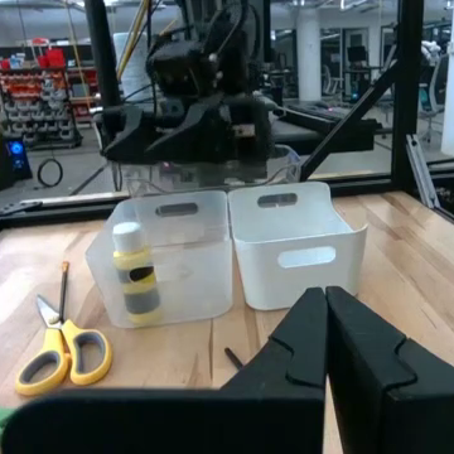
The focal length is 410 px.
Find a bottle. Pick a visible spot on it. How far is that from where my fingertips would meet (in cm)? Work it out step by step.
Where the fingertips would meet: at (326, 302), depth ~ 11.0 cm
Bottle: at (131, 250), depth ~ 37.7 cm
Ahead = object depth - fingertip depth = 37.7 - 11.0 = 26.7 cm
Right of the fingertips ~ -15.5 cm
Down from the fingertips ~ -0.2 cm
Total distance = sqrt(ahead**2 + right**2 + down**2) = sqrt(26.7**2 + (-15.5)**2 + (-0.2)**2) = 30.9 cm
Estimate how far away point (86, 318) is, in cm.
43.4
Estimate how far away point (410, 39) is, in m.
0.698
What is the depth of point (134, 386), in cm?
33.5
